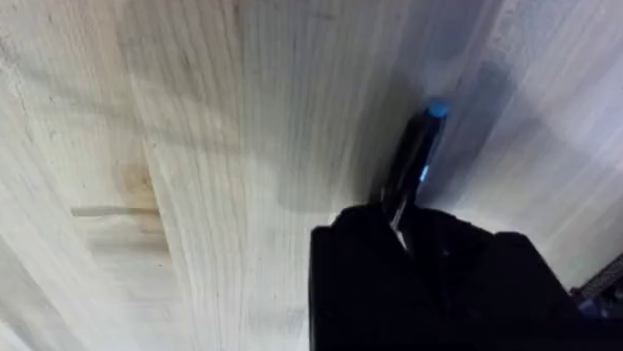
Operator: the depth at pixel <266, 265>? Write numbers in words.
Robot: Twenty-four centimetres
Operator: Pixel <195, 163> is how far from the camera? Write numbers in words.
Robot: Eighteen centimetres
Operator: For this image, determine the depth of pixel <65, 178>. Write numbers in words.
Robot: Eighteen centimetres
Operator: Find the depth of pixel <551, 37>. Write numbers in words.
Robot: Fifteen centimetres
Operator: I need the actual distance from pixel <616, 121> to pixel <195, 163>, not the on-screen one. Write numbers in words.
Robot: Nineteen centimetres
